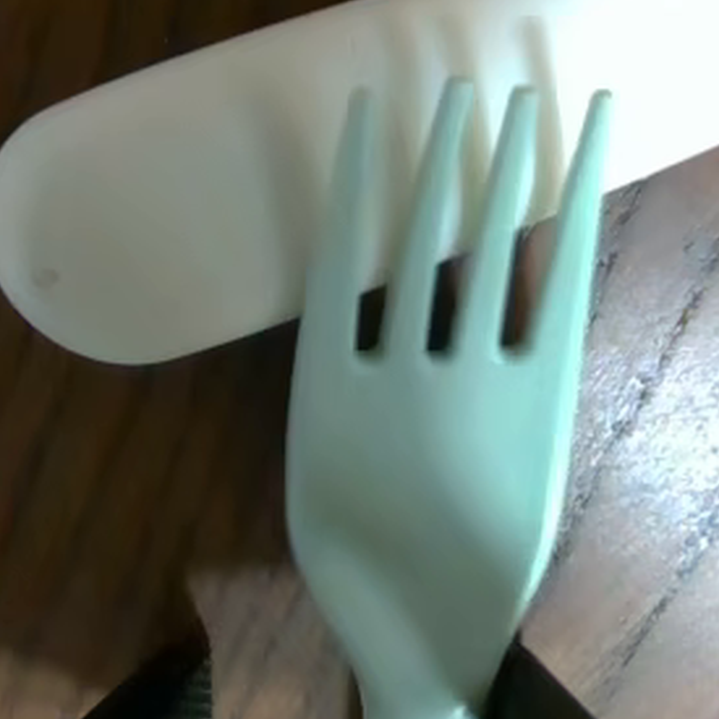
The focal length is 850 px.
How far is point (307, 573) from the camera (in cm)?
7.8
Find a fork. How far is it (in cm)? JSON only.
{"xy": [432, 430], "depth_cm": 7.2}
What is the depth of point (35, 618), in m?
0.091
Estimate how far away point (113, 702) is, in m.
0.081
